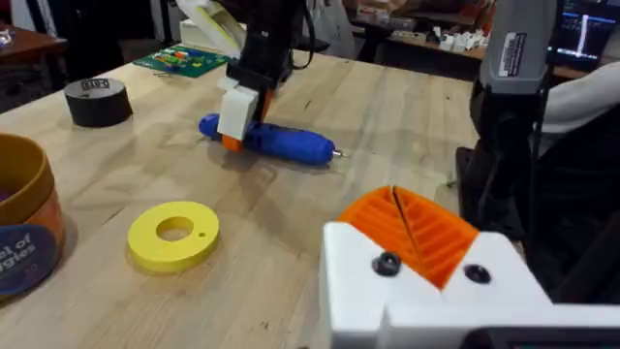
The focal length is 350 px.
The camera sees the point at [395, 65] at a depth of 2.08 m.
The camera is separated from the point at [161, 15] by 2.08 m.
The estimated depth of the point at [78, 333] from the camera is 0.28 m.
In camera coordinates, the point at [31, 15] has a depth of 2.05 m.
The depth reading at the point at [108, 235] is 0.37 m.
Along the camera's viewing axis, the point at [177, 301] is 0.31 m out.
